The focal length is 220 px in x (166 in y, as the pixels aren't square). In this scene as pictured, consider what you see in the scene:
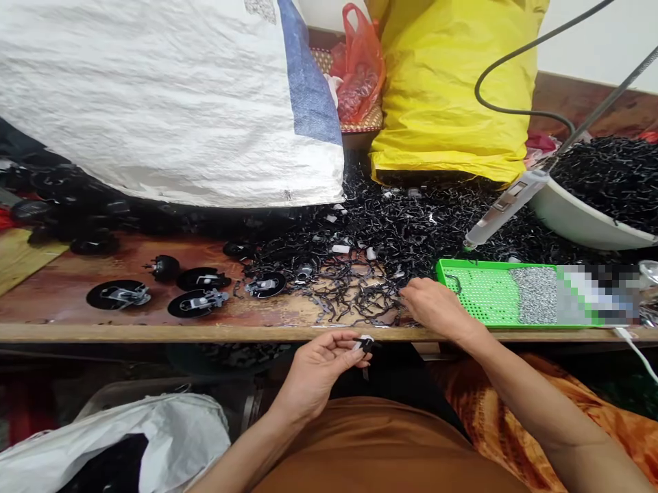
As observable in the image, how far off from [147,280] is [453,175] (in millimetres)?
598

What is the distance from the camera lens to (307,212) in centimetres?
43.9

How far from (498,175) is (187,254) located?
1.973ft

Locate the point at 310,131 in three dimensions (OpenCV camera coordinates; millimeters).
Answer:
(-25, -245, 363)

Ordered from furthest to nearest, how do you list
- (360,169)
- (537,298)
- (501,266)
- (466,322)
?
1. (360,169)
2. (501,266)
3. (537,298)
4. (466,322)

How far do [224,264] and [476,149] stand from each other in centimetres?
58.3

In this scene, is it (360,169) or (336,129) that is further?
(360,169)

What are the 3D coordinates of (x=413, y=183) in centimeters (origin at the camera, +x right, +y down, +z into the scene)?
(18.7, -18.5, 45.2)

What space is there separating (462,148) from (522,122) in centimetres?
16.3

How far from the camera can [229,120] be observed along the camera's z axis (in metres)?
0.329

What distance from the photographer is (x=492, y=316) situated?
0.299 m

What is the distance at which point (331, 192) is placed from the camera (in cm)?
36.1

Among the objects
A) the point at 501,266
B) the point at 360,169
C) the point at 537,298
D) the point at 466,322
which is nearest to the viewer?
the point at 466,322

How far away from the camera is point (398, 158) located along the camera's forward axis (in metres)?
0.419

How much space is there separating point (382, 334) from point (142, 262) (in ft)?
1.324

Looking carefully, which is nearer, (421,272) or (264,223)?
(421,272)

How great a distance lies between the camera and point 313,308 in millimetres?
344

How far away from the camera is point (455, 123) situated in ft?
1.288

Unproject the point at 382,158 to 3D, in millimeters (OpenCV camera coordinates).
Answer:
(113, -248, 444)

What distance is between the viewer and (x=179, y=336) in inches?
12.92

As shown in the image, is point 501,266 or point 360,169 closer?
point 501,266

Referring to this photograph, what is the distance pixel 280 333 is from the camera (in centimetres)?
31.7

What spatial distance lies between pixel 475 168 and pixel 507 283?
0.960ft
